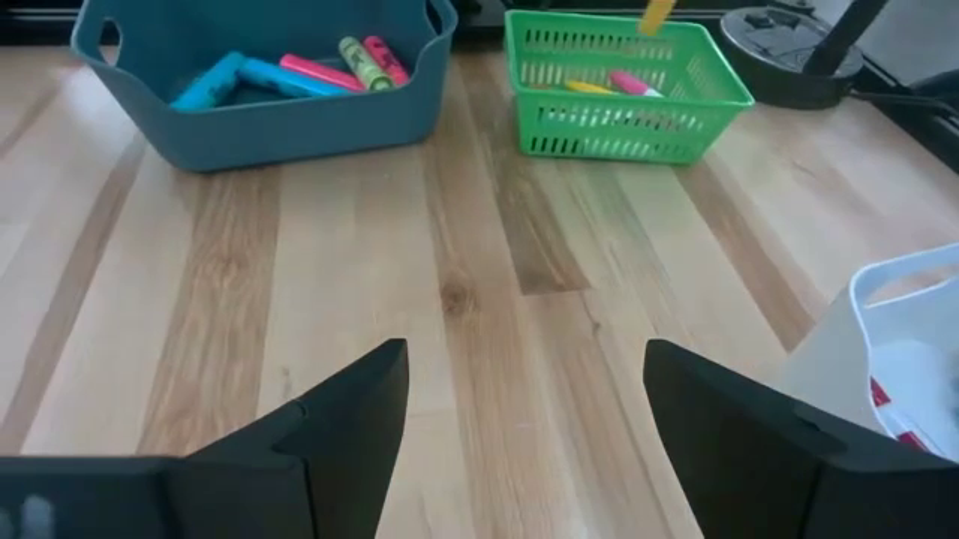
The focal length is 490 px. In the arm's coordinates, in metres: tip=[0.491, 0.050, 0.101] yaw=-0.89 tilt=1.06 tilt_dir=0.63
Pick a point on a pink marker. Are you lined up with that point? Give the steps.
Pink marker: at (297, 65)
Going straight down, the gripper lands at: (482, 495)
Offset right in the picture ≈ -0.137 m
Offset up in the picture ≈ 0.284 m
Picture right, in the arm's axes = (cos(yaw), sin(yaw)) = (cos(-0.89), sin(-0.89)) = (0.629, -0.777)
Picture up, in the arm's axes = (-sin(yaw), cos(yaw)) = (0.777, 0.629)
Move = offset right × picture right + offset up × picture up = -0.137 × (0.629, -0.777) + 0.284 × (0.777, 0.629) = (0.134, 0.285) m
Target = tip + move = (0.491, 0.050) + (0.134, 0.285) = (0.625, 0.335) m
Length of the move = √(0.134² + 0.285²) = 0.315 m
Lined up (within 0.02 m)? 0.315 ≥ 0.02, so no
